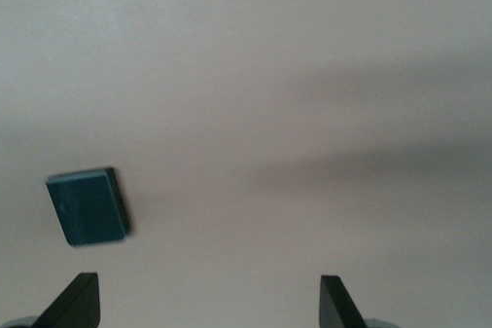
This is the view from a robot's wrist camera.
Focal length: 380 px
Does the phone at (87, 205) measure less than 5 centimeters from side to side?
Nope
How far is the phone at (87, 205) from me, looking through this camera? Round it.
40 centimeters
